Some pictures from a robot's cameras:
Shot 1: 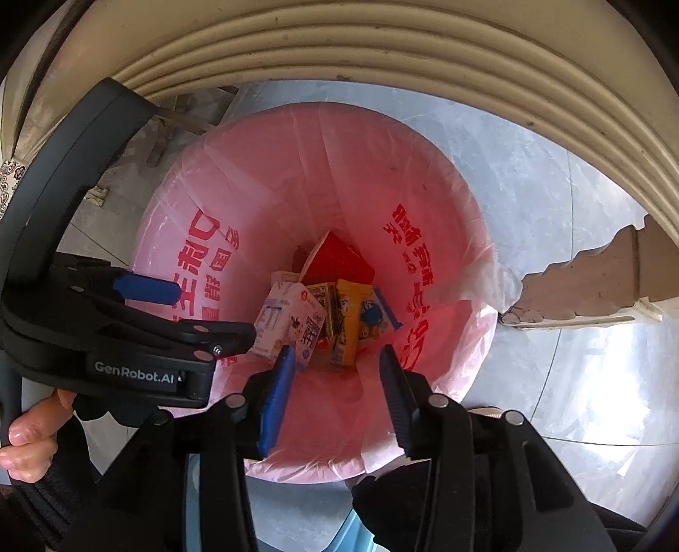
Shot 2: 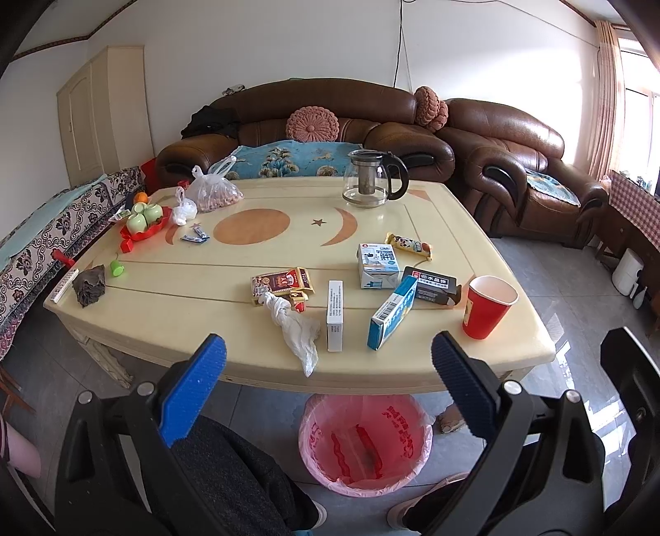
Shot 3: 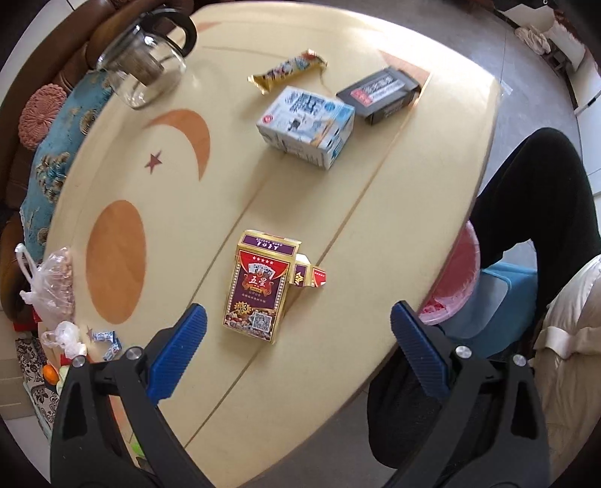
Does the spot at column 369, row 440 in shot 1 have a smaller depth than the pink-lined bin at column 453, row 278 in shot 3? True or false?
True.
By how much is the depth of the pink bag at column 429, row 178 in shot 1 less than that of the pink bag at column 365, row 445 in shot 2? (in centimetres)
43.2 cm.
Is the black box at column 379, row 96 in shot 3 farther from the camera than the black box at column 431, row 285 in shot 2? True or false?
False.
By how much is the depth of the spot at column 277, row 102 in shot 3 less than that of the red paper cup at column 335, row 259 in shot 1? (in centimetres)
12.2 cm.
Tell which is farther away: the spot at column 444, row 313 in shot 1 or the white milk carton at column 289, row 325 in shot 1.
The white milk carton at column 289, row 325 in shot 1.
